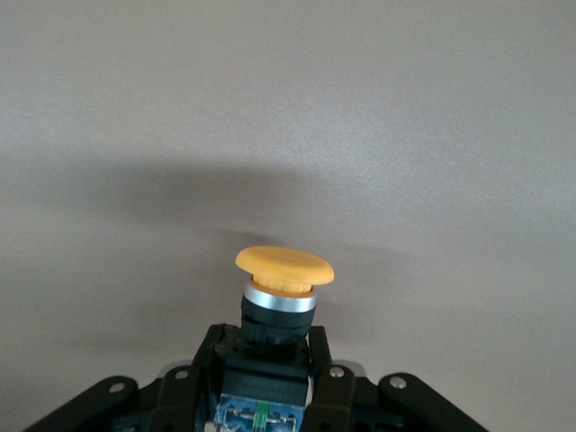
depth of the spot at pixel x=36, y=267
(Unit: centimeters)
20.6 centimeters

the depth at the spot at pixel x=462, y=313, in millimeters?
223 millimeters

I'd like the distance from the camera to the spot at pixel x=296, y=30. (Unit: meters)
0.196 meters

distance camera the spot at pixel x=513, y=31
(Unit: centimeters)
20.2 centimeters

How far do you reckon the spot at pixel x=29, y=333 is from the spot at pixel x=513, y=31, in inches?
13.4 inches

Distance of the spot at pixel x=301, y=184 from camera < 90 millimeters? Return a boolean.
false

